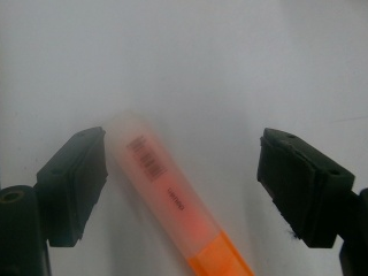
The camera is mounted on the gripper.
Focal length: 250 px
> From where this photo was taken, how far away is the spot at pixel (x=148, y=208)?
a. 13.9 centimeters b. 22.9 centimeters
a
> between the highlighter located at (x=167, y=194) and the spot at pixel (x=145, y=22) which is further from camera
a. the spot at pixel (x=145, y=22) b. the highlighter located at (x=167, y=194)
a
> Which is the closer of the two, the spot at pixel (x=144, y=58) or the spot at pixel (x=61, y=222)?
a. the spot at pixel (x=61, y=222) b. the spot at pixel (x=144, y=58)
a
